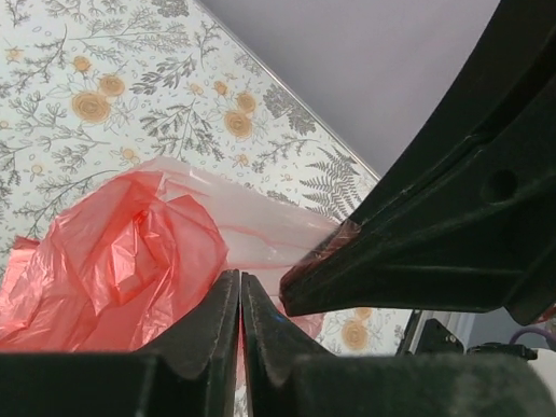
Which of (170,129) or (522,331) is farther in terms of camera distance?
(522,331)

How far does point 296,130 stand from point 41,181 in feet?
1.118

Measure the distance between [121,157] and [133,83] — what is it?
0.103 meters

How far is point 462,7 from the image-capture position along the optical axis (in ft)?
1.669

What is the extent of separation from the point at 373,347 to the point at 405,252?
1.390 ft

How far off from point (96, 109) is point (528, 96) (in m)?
0.432

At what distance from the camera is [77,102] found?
1.450 ft

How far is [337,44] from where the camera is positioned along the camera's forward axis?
59.5cm

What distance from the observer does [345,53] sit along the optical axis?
0.598 m

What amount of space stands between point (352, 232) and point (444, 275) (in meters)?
0.037

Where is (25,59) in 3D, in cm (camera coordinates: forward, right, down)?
(43.0, -26.6, -15.7)

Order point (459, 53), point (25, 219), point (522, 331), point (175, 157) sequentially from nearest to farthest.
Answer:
point (25, 219) → point (175, 157) → point (459, 53) → point (522, 331)

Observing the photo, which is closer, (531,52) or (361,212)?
(531,52)

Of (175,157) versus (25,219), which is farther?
(175,157)

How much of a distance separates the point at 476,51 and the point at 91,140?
15.68 inches

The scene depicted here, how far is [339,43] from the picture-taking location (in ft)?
1.948

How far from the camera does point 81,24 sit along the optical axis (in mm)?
483

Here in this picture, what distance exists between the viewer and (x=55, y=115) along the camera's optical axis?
1.389ft

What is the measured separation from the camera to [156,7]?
1.824 ft

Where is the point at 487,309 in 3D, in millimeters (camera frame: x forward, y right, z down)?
(159, 77, 37)

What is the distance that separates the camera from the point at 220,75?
1.859 ft

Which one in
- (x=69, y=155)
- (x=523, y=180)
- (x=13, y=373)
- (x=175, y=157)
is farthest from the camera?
(x=175, y=157)

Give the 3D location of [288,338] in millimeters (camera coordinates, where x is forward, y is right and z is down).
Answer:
(86, 2, 27)
